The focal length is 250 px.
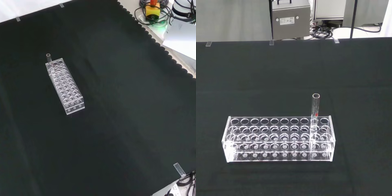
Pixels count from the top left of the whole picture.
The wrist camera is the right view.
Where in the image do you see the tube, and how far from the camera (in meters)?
[315, 107], 0.549 meters

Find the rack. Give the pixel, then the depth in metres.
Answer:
(278, 139), 0.605 metres

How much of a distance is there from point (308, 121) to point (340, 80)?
0.268m

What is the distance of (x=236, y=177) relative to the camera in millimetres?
558

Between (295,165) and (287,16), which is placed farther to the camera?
(287,16)

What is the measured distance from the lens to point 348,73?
87.9cm

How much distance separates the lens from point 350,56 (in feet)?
3.161

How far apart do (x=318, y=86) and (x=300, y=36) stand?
132.1 centimetres

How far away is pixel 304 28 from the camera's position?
202.3 cm

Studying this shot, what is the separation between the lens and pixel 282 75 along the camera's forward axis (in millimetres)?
862

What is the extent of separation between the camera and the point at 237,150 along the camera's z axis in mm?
582

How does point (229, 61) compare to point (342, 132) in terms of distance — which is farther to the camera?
point (229, 61)

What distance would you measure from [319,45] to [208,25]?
1001 mm

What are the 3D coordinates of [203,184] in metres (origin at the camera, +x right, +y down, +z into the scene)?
(-0.198, 0.189, 0.545)

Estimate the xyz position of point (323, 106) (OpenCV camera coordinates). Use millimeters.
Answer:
(88, 26, 742)

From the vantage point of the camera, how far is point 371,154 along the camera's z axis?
613 mm

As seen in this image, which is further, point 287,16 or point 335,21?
point 335,21

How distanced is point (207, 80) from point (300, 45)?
0.406 m

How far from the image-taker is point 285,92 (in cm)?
79.2
